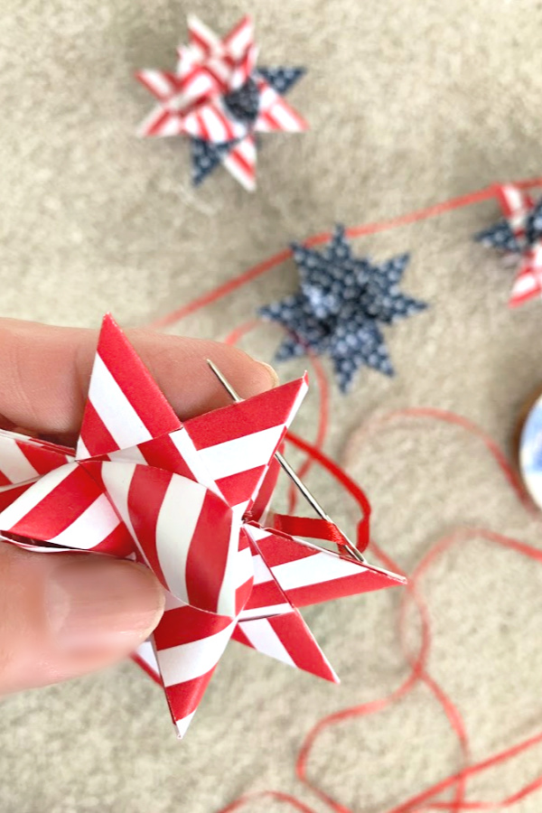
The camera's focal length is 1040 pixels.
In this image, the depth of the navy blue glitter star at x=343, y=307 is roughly 0.274m.
